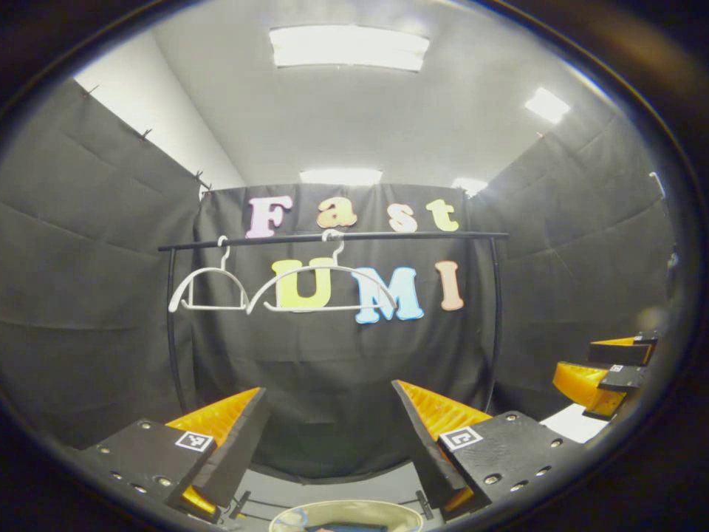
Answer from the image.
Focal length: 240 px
How far off is point (193, 215) from whoever took this picture? Answer: approximately 4.2 feet
Tell me the distance between the camera and point (149, 360). Answer: approximately 2.3 feet
Looking at this photo, what's the depth of point (286, 188)? Answer: approximately 4.8 feet
Tell me how far into the scene point (334, 247) sits, measured from the camera. Answer: approximately 4.0 feet
how far away is point (282, 444) from point (403, 109) Answer: approximately 10.5 feet
